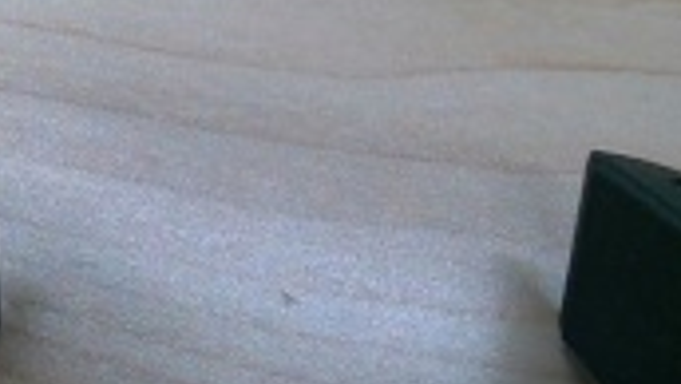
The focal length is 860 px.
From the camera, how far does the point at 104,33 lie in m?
0.119

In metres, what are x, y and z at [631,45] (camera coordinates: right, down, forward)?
(0.041, -0.021, 0.130)

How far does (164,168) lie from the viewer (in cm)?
11.1

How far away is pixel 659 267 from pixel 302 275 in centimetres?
4.1

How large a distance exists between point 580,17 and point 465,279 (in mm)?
47

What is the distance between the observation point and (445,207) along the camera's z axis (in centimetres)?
11.3

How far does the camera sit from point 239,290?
10.4 centimetres

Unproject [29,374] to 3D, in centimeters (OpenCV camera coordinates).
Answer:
(-3.6, 2.1, 9.6)

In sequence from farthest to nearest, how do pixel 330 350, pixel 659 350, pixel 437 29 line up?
1. pixel 437 29
2. pixel 330 350
3. pixel 659 350

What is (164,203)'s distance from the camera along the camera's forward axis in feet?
0.356

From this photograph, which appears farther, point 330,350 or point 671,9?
point 671,9

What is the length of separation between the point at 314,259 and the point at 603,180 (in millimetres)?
36

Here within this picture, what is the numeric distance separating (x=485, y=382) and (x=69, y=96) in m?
0.065

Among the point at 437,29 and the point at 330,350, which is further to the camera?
the point at 437,29

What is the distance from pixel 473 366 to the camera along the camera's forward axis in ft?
0.342

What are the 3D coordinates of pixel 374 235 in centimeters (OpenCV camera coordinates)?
(0.4, 0.5, 11.0)

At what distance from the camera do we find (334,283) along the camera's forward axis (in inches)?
4.19

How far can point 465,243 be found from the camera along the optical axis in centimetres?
11.2

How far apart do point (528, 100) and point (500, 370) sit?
39 millimetres

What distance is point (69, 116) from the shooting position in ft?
0.369

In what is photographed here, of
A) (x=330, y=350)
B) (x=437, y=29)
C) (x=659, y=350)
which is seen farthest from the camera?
(x=437, y=29)
